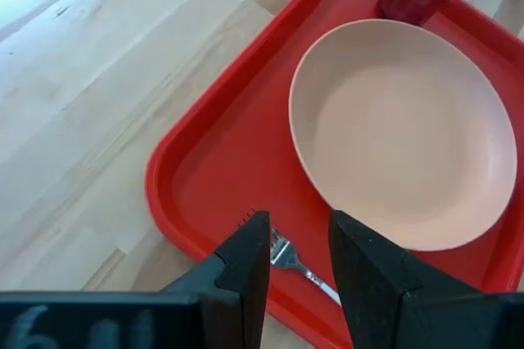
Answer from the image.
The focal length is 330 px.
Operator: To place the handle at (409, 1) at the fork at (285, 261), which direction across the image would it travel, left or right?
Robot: left
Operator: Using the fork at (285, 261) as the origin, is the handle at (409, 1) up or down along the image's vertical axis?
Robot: up
